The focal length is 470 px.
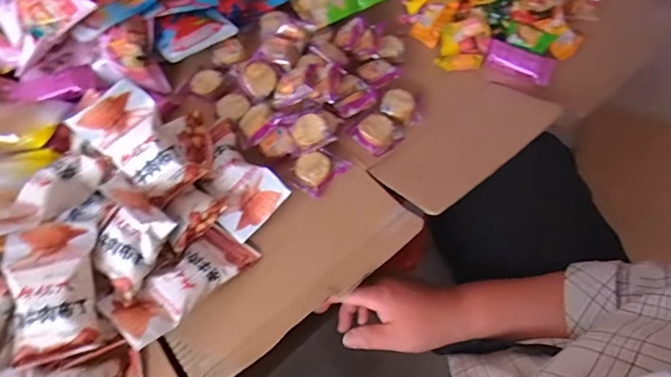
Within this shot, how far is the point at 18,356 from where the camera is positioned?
41.6cm

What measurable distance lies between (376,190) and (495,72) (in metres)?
0.239

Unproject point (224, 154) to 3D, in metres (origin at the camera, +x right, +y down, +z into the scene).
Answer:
(-0.124, -0.038, 0.525)

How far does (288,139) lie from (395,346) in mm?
258

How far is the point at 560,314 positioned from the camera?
44.0 centimetres

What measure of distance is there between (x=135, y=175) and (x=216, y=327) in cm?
17.3

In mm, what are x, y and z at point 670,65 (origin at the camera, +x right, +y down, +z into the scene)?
(514, -189, 711)

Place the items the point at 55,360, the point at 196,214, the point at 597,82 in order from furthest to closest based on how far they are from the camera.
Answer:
1. the point at 597,82
2. the point at 196,214
3. the point at 55,360

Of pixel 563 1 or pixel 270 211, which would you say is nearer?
pixel 270 211

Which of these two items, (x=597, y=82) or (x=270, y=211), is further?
(x=597, y=82)

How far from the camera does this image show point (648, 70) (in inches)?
27.75

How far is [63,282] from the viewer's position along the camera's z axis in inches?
16.99

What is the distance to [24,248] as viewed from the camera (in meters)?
0.453

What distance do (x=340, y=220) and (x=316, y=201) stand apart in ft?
0.121

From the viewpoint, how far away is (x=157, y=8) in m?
0.588

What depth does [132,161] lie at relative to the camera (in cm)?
47.4

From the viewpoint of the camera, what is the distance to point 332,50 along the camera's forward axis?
608 millimetres

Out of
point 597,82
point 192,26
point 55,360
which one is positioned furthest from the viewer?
point 597,82

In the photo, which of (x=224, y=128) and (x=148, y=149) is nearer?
(x=148, y=149)

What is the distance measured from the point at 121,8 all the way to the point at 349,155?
0.323 m

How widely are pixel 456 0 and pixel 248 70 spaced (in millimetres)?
308

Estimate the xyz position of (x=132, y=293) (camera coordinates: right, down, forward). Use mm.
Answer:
(-194, 101, 456)

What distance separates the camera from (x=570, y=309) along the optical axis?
1.434 feet
